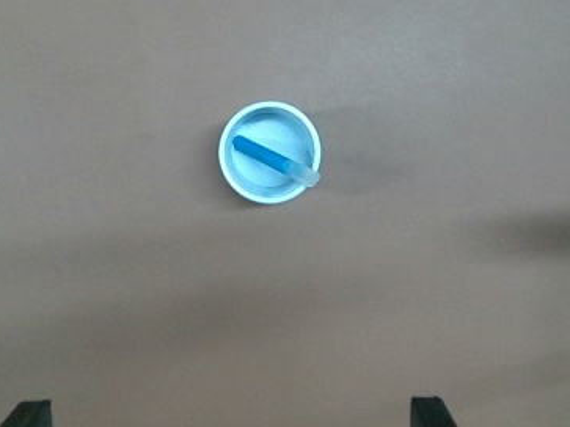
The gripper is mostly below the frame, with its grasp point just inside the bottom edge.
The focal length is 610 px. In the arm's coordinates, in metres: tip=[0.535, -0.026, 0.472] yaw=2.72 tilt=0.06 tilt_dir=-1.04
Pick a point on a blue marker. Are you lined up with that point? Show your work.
Blue marker: at (280, 164)
Where the gripper would land: (279, 210)
Error right in the image ≈ 0.002 m
Error up in the image ≈ 0.050 m
Image right, in the arm's axes = (cos(yaw), sin(yaw)) = (cos(2.72), sin(2.72)) = (-0.912, 0.409)
Image up, in the arm's axes = (-sin(yaw), cos(yaw)) = (-0.409, -0.912)
Move = error right * image right + error up * image up = 0.002 * (-0.912, 0.409) + 0.050 * (-0.409, -0.912) = (-0.022, -0.045) m
New position = tip + move = (0.535, -0.026) + (-0.022, -0.045) = (0.513, -0.071) m
Length of the move = sqrt((-0.022)^2 + (-0.045)^2) = 0.050 m
Lined up (within 0.02 m)? 0.050 >= 0.02, so no
